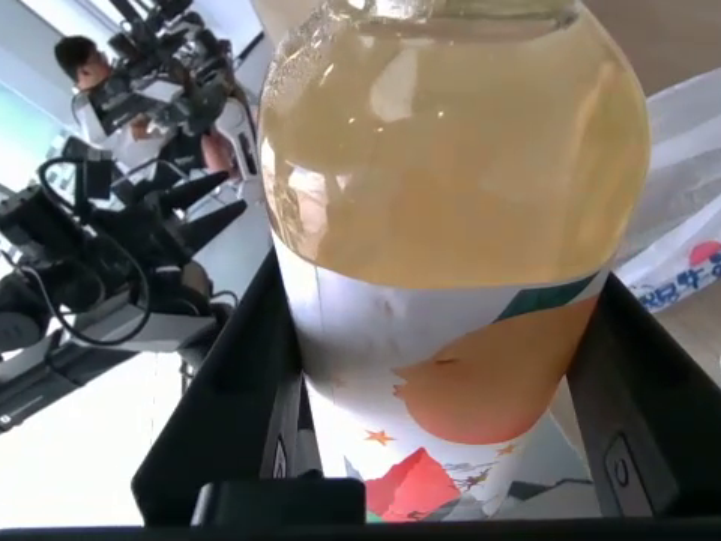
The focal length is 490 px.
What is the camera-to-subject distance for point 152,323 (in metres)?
0.51

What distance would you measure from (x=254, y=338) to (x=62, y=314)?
1.527 feet

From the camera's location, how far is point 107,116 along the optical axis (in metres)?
1.45

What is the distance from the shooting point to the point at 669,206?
1.492 feet

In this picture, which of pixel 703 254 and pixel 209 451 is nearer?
pixel 209 451

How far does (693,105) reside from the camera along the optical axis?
455 millimetres

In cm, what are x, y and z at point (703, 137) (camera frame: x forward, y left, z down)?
(45.3, -32.7, -12.7)

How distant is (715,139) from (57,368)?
67.9 centimetres

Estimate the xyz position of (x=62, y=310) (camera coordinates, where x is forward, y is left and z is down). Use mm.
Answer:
(481, 286, 38)

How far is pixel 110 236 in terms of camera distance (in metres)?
0.48

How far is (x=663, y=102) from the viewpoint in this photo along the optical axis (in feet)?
1.52

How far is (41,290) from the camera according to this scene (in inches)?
18.20

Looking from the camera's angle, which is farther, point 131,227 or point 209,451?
point 131,227

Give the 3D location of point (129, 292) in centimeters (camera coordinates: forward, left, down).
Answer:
(49.8, 22.9, 2.2)

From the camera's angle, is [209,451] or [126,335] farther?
[126,335]

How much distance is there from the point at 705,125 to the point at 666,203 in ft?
0.27

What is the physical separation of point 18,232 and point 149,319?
13.5cm

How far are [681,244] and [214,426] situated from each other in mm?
412

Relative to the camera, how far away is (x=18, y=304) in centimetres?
47.2

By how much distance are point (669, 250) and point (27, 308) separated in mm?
572

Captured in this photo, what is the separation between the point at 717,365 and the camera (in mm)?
364
